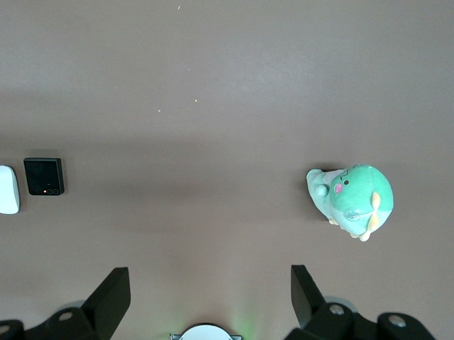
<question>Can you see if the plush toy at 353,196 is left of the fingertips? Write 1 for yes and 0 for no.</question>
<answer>0</answer>
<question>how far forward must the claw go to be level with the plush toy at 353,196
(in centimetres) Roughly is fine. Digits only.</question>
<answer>29</answer>
